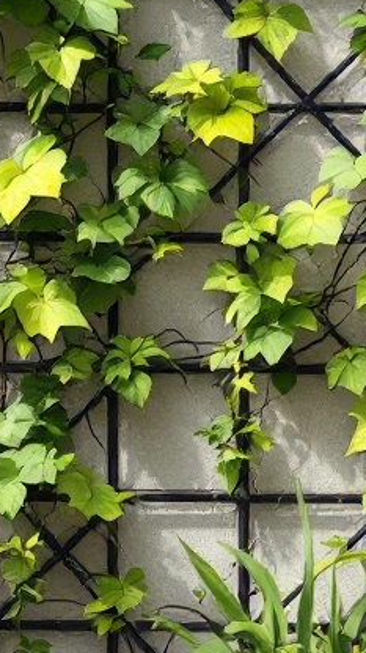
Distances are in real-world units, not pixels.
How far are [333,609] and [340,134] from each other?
90 cm

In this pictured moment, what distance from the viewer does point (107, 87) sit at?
3.41 meters

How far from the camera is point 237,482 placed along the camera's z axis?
339 cm

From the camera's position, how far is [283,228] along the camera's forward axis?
10.9 feet

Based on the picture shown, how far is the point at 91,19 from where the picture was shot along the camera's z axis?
130 inches

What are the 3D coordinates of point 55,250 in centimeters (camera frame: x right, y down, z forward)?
(-25, -15, 345)

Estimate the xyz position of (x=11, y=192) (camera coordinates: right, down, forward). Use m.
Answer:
(-0.31, -0.25, 3.27)

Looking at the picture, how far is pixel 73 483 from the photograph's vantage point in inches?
132

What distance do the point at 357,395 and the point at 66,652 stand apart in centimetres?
75

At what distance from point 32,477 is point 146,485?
0.26 meters

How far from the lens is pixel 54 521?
11.3 feet

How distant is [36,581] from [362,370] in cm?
74

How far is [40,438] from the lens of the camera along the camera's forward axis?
3365 mm

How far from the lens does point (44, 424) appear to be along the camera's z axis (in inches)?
132

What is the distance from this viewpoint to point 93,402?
11.3 ft

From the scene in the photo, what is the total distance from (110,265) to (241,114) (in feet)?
1.23

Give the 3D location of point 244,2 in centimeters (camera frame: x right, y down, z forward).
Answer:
(12, -61, 333)

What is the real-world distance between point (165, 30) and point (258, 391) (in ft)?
2.36
